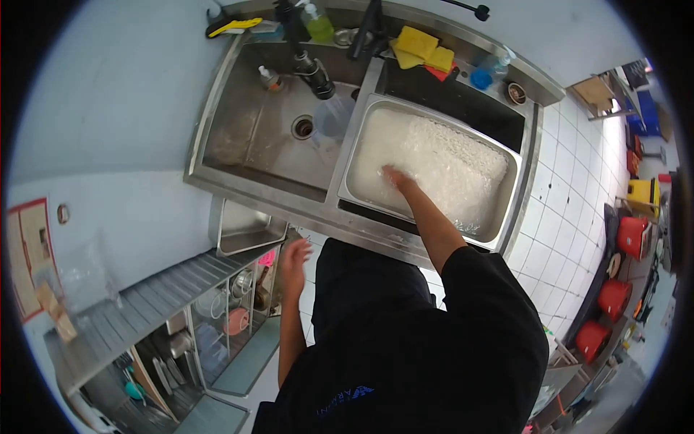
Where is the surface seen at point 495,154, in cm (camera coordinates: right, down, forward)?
(47.7, -21.5, 57.1)

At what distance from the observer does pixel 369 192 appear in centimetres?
67.4

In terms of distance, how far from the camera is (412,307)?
511 millimetres

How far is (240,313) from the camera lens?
121.3 cm

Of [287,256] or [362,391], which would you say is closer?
[362,391]

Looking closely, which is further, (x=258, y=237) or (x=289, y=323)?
(x=258, y=237)

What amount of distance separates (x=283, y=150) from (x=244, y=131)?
0.848 feet

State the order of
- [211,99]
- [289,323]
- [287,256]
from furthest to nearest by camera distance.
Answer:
[211,99] → [287,256] → [289,323]

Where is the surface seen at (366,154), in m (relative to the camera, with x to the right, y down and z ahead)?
(0.060, -0.210, 0.670)

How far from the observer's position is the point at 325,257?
0.866 metres

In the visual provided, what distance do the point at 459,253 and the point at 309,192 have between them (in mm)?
658

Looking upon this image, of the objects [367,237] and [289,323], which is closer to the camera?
[289,323]

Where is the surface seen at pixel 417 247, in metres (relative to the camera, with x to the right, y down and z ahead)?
(0.209, 0.075, 0.630)

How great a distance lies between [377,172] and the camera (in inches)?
26.51

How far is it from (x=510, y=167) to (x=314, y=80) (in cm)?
63.6

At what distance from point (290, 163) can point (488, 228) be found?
95.8cm

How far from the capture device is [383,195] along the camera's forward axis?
2.198ft

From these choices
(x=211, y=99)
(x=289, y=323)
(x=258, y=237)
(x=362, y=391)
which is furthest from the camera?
(x=258, y=237)

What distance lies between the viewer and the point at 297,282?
518mm

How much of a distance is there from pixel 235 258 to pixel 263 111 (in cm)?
77.1

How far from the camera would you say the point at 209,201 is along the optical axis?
90.0 centimetres

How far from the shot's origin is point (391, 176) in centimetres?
66.6

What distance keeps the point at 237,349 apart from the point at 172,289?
73.2 cm
